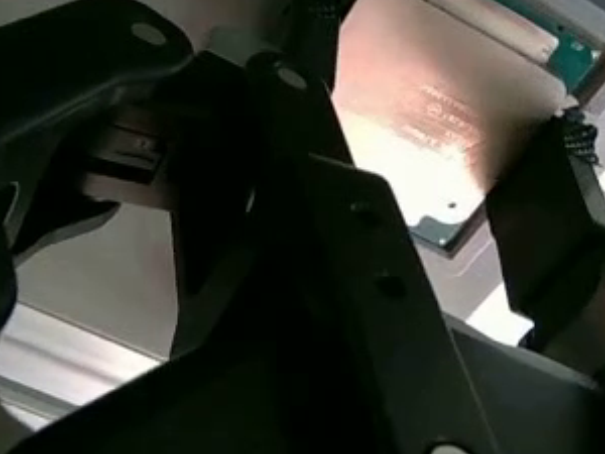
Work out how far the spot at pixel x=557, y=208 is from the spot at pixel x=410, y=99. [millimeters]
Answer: Around 32 mm.
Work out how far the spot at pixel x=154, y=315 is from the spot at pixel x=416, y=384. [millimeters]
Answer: Around 143 mm.
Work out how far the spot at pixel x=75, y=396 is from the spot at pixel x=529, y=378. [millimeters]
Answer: Around 177 mm.
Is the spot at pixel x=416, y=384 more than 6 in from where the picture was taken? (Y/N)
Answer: N
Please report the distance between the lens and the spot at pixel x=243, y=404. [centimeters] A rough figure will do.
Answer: Around 7 cm.
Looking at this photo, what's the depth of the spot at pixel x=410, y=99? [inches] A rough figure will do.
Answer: That's 6 in.
